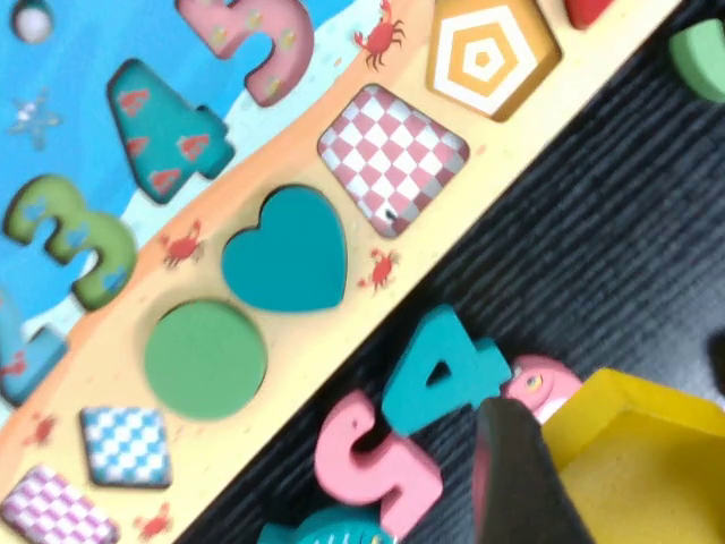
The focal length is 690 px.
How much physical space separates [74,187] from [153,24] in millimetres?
48

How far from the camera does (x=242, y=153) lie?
0.183m

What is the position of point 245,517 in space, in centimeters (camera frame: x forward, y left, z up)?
(19.6, 3.4, -6.7)

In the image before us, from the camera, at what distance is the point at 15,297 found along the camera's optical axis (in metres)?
0.191

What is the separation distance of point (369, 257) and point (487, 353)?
4.1cm

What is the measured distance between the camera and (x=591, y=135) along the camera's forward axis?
0.184 meters

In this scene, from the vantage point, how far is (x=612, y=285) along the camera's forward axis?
188 millimetres

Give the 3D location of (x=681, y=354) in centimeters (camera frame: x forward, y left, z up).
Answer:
(18.9, -8.6, -2.0)

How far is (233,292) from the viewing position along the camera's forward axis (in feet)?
0.610

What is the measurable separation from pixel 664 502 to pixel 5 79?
0.185m

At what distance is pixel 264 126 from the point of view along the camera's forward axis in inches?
7.17

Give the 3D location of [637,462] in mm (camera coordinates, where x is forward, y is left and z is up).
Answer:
(108, -42, -29)

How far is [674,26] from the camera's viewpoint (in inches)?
7.07

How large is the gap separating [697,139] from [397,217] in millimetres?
82

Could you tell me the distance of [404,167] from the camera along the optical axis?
184 millimetres

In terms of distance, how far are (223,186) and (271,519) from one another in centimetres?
9.4

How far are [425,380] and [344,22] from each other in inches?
3.79

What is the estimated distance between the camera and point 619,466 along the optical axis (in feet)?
0.353
